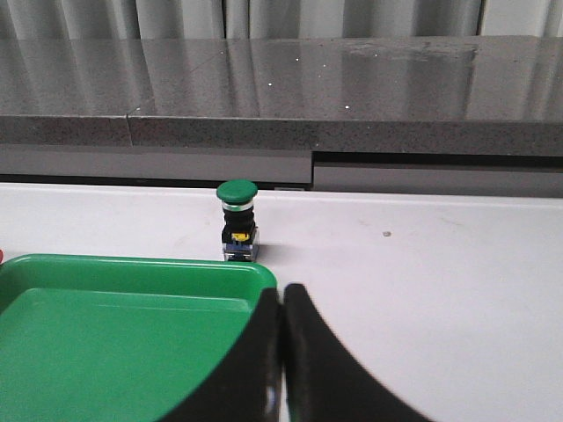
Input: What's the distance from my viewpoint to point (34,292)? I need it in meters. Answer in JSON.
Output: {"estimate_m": 0.391}
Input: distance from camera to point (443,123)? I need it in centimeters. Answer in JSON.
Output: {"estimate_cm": 48.0}
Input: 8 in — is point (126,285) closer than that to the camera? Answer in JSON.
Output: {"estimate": false}
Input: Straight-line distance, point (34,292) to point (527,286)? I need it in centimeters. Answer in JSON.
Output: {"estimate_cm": 43.7}
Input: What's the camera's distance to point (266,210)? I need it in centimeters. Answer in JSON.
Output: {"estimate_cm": 51.2}
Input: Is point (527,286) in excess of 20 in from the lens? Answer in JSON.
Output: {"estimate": false}
